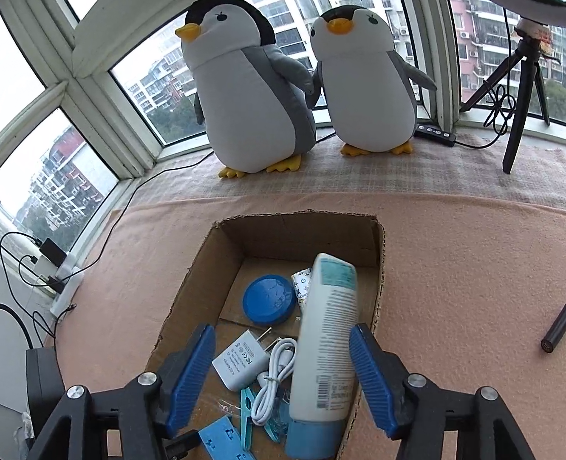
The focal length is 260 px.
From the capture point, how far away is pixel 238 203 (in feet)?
1.233

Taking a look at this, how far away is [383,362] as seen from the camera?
7.9cm

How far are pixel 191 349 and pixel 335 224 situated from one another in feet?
0.518

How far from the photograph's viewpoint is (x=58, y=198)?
480 millimetres

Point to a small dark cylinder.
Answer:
[558, 327]

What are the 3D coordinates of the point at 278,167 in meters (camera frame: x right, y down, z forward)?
(-0.007, -0.096, 0.393)

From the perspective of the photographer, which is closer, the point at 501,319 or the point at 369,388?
the point at 369,388

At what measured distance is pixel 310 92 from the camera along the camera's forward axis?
31.5 centimetres

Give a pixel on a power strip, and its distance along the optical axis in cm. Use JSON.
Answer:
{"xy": [68, 289], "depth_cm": 41.1}

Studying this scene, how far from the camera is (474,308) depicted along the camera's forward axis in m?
0.173

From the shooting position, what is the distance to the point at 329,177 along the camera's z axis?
347mm

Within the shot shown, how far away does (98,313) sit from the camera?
1.144 feet

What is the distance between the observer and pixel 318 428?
126 millimetres

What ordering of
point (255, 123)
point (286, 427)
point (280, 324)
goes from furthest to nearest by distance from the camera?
point (255, 123), point (280, 324), point (286, 427)

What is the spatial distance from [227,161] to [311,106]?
0.160 meters

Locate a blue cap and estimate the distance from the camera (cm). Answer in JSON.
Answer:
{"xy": [269, 299], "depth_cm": 22.8}

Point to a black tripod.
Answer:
(522, 92)

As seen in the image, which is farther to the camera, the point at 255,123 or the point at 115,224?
the point at 115,224

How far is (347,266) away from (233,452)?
18.0 cm

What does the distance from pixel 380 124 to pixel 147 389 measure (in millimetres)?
346

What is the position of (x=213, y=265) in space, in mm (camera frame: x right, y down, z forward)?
(-69, 35, 254)
